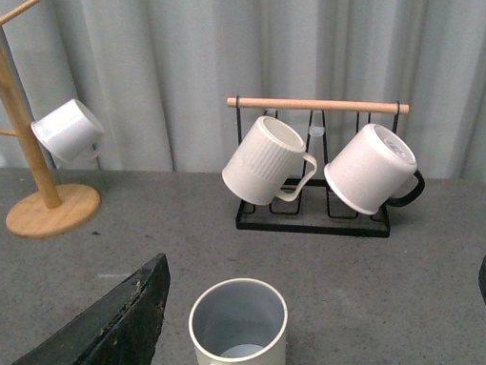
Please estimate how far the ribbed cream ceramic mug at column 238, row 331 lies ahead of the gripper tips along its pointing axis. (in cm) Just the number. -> 17.8
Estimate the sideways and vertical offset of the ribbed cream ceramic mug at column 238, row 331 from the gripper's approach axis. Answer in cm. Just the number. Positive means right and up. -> -5.6, -25.5
